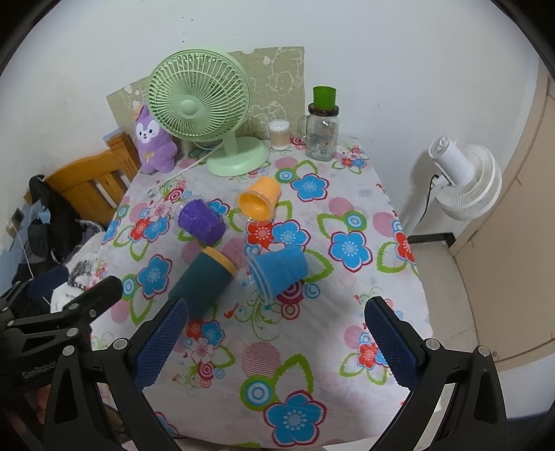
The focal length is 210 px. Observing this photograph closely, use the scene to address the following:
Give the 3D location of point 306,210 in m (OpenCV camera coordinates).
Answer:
(0.060, -0.054, 0.423)

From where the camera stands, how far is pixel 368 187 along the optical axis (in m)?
0.451

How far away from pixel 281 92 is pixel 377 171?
1.478 ft

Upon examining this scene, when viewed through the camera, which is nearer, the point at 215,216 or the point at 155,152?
the point at 215,216

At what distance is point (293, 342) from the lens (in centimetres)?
28.3

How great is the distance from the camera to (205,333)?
0.975 ft

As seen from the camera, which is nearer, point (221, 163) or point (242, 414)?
point (242, 414)

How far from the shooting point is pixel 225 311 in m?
0.317

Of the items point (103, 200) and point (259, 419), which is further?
point (103, 200)

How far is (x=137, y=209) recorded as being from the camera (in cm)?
47.5

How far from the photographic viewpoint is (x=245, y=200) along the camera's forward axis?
400 mm

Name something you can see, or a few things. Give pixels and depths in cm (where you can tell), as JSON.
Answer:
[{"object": "orange cup", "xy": [260, 201]}, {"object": "purple cup", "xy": [201, 222], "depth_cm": 35.7}, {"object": "blue cup", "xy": [279, 271], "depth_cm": 28.7}]

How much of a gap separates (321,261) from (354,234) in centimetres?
8.7

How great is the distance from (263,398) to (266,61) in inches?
27.29

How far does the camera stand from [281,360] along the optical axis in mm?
268

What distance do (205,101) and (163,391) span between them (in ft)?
1.614

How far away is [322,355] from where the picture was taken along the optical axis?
0.268 meters

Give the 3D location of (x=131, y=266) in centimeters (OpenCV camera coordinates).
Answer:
(-30.5, 6.2, 37.6)
